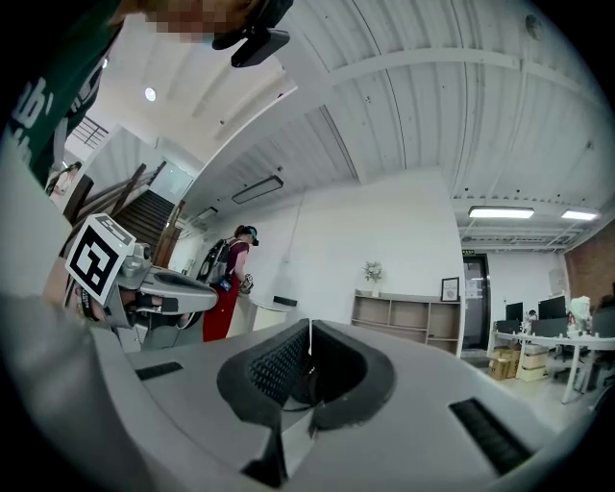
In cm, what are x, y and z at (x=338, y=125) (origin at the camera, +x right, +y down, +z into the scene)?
(26.4, -110.3, 105.6)

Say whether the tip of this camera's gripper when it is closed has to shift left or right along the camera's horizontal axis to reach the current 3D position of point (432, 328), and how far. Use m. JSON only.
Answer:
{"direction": "right", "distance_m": 0.910}

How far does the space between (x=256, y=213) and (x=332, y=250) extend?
5.896ft

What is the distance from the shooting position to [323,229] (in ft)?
5.457

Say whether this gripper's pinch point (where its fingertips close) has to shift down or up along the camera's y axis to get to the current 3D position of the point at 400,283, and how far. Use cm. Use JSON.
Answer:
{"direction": "down", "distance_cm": 23.9}

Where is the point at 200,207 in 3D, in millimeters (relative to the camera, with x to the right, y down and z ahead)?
(-2663, -1012, 2993)

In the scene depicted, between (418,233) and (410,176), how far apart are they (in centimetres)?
71.1

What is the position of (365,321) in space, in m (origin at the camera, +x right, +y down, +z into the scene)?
(0.468, 0.607, 1.085)

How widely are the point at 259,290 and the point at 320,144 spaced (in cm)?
194.4

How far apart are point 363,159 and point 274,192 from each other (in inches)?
57.41

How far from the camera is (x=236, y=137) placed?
3.931 feet

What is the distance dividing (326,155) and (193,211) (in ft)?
12.220

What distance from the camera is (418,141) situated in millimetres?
1078

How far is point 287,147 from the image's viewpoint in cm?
151.1

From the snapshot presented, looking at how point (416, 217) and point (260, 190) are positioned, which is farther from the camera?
point (260, 190)

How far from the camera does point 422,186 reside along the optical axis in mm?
1209

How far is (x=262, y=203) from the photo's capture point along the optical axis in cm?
257.9

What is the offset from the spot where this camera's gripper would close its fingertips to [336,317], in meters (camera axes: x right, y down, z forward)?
(0.257, 0.574, 1.122)

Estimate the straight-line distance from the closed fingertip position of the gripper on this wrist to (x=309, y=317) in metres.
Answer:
1.400

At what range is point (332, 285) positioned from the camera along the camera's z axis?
1360 millimetres

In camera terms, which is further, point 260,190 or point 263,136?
point 260,190

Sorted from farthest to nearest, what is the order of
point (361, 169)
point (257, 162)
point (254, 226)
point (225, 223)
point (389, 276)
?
point (225, 223) → point (254, 226) → point (257, 162) → point (361, 169) → point (389, 276)

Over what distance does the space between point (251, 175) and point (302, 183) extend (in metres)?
0.796

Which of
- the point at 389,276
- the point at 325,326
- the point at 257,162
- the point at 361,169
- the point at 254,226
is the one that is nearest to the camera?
the point at 325,326

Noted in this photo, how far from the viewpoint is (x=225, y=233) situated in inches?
119.85

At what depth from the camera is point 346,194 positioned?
1.677 meters
